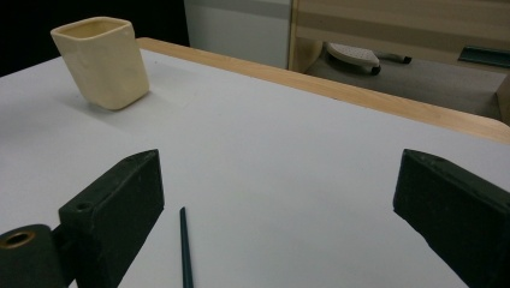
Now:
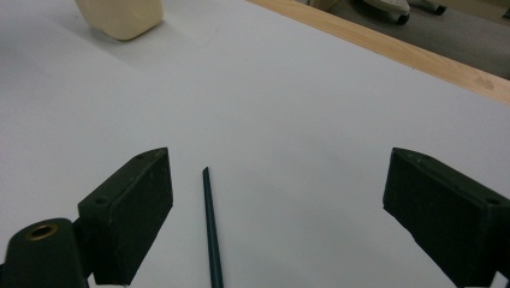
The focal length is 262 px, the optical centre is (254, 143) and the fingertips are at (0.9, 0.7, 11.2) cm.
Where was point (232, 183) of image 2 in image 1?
[207, 219]
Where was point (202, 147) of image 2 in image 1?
[181, 190]
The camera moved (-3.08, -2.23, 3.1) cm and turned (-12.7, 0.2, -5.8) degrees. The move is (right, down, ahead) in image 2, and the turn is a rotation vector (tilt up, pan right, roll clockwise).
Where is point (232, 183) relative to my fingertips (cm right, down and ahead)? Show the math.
In image 1: (207, 219)
Lens distortion: small
Corrected for the turn = (207, 219) rotated by (12.7, -0.2, 5.8) degrees = (203, 154)
Disparity in x = 203 − 232 = -29 px
Pixels from centre = 203 − 254 = -51 px
Depth = (focal length × move right − pixels from centre × move ahead) ÷ disparity = (262 × (-3.08) − (-51) × 3.1) ÷ (-29) = (-806.96 − (-158.1)) ÷ (-29) = -648.86 ÷ (-29) = 22.4 cm
Right of the camera = (x − centre x) × depth ÷ focal length = (232 − 254) × 22.4 ÷ 262 = -1.9 cm
Down from the camera = (y − centre y) × depth ÷ focal length = (183 − 143) × 22.4 ÷ 262 = 3.4 cm
From the fingertips = (right, down, depth) − fingertips = (-1.9, 3.4, 22.4) − (0.9, 0.7, 11.2) = (-2.8, 2.7, 11.2) cm
If I closed now, would that point be between the fingertips? no
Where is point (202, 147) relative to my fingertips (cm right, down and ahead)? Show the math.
In image 1: (181, 190)
Lens distortion: small
Corrected for the turn = (181, 190) rotated by (12.7, -0.2, 5.8) degrees = (179, 124)
Disparity in x = 179 − 202 = -23 px
Pixels from centre = 179 − 254 = -75 px
Depth = (focal length × move right − pixels from centre × move ahead) ÷ disparity = (262 × (-3.08) − (-75) × 3.1) ÷ (-23) = (-806.96 − (-232.5)) ÷ (-23) = -574.46 ÷ (-23) = 25.0 cm
Right of the camera = (x − centre x) × depth ÷ focal length = (202 − 254) × 25.0 ÷ 262 = -5.0 cm
Down from the camera = (y − centre y) × depth ÷ focal length = (147 − 143) × 25.0 ÷ 262 = 0.4 cm
From the fingertips = (right, down, depth) − fingertips = (-5.0, 0.4, 25.0) − (0.9, 0.7, 11.2) = (-5.9, -0.3, 13.8) cm
If I closed now, would that point be between the fingertips? no
